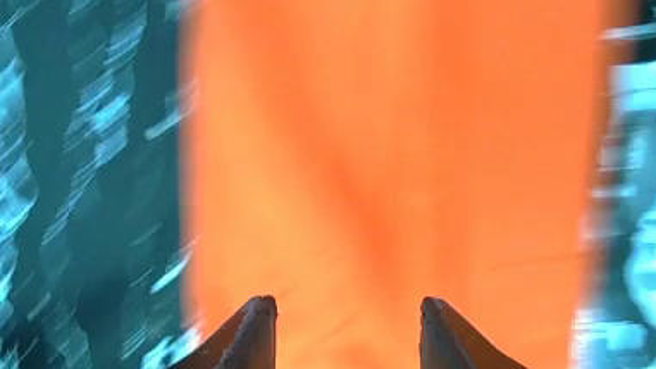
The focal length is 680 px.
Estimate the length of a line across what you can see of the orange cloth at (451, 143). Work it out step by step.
Physical size ≈ 18.0 cm
Endpoints: (185, 143), (596, 143)
Size in the image = 596 - 185 = 411 px
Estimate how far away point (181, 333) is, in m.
0.338
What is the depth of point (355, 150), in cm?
27.9
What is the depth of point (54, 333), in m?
0.366
